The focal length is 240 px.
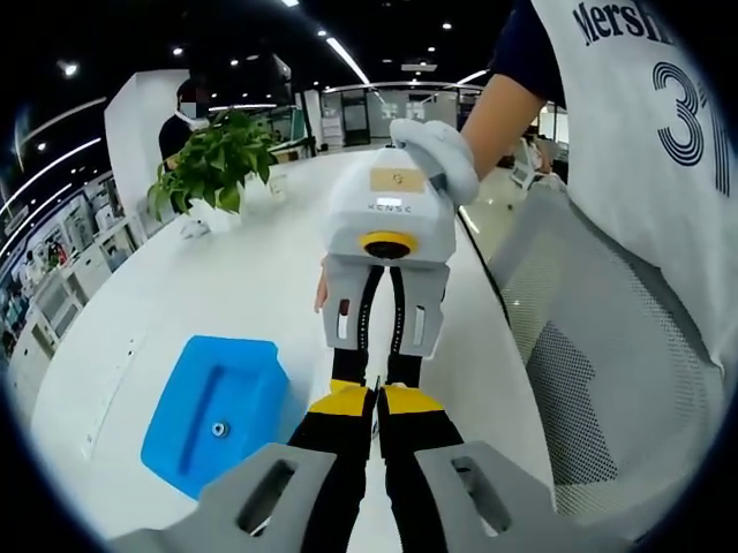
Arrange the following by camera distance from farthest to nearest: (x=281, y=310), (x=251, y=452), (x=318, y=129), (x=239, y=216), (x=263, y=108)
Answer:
(x=318, y=129) > (x=263, y=108) > (x=239, y=216) > (x=281, y=310) > (x=251, y=452)

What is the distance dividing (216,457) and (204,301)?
285 millimetres

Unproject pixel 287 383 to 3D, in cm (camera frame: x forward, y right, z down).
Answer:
(23.3, -9.2, 11.2)

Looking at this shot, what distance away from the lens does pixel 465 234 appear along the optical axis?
459 mm

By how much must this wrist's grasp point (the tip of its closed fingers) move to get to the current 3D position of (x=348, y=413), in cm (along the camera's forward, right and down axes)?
(-3.3, -1.3, -0.7)

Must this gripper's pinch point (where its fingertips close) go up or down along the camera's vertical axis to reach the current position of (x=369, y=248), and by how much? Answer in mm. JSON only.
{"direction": "up", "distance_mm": 74}

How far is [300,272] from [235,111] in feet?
1.658

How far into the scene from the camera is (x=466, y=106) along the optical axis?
4.710 meters

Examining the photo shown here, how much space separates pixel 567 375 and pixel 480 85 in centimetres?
695.8

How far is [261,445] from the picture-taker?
155 mm

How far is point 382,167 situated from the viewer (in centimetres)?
11.2

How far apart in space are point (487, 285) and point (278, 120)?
649.0 cm

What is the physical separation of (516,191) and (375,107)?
4322 mm

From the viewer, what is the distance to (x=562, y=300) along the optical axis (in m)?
0.234

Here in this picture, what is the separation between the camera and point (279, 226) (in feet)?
1.903

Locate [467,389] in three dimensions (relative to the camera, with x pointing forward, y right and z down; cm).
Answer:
(21.0, 9.3, 11.0)

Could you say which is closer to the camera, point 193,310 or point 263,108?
point 193,310

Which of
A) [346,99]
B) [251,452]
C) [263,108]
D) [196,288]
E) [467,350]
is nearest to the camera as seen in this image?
[251,452]

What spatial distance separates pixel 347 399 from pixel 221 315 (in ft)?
1.062

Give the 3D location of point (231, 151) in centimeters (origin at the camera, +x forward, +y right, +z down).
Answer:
(44.6, -33.4, -30.0)

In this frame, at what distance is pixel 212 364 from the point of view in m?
0.239

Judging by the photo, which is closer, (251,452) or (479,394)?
(251,452)

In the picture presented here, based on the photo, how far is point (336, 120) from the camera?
5413 mm

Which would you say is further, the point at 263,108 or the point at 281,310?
the point at 263,108

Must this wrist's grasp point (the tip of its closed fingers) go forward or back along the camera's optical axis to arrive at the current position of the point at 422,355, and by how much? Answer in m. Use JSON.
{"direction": "forward", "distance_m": 0.038}

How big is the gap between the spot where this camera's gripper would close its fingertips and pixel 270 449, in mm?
72

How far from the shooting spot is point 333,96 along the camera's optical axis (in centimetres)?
500.3
